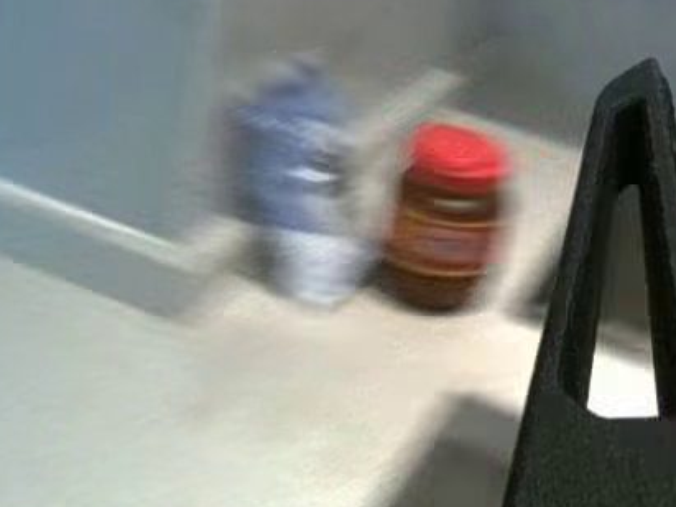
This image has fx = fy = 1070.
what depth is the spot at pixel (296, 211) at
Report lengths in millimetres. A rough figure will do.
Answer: about 710 millimeters
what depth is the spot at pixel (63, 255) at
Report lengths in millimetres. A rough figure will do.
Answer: about 724 millimeters
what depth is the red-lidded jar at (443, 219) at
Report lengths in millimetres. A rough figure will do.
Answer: about 703 millimeters
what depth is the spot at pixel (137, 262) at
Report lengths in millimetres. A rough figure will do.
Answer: about 701 millimeters
